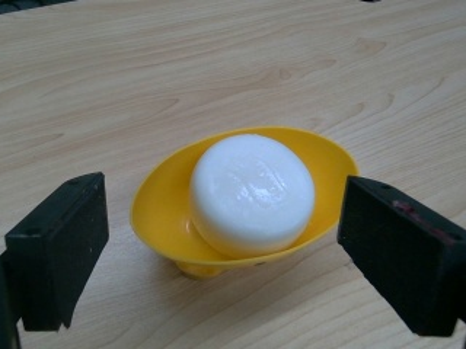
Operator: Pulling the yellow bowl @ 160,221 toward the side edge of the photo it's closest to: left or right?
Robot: Left.
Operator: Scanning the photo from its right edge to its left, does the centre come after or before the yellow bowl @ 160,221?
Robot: Before.
